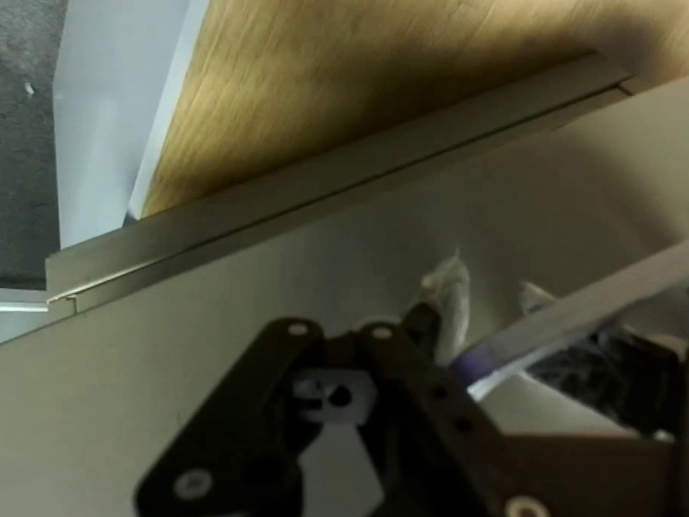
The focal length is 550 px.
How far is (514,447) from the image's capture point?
81mm

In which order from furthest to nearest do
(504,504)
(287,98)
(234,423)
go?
(287,98) > (234,423) > (504,504)

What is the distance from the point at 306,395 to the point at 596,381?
0.183ft

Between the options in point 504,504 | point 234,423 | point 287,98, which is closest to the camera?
point 504,504

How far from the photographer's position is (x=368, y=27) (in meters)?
0.299

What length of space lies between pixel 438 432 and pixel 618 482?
29 mm

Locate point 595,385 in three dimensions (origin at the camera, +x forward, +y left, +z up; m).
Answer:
(0.103, -0.049, -0.025)

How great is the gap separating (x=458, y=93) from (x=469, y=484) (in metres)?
0.313

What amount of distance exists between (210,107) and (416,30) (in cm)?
12.2

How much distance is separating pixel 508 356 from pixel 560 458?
38 mm

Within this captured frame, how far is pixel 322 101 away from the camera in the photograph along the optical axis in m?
0.322

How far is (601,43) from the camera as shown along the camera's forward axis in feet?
1.177

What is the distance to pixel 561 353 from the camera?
13.0 cm

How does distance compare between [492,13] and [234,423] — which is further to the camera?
[492,13]

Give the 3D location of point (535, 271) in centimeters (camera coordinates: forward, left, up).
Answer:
(19.3, -6.9, -0.5)

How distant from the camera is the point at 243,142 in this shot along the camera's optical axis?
1.064ft

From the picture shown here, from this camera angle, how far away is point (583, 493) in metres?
0.080

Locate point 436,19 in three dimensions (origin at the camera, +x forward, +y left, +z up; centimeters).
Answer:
(30.9, -5.2, 13.5)

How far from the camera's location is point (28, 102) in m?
1.151

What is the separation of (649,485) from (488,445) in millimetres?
24

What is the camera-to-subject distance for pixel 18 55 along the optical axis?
1.084m

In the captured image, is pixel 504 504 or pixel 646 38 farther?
pixel 646 38
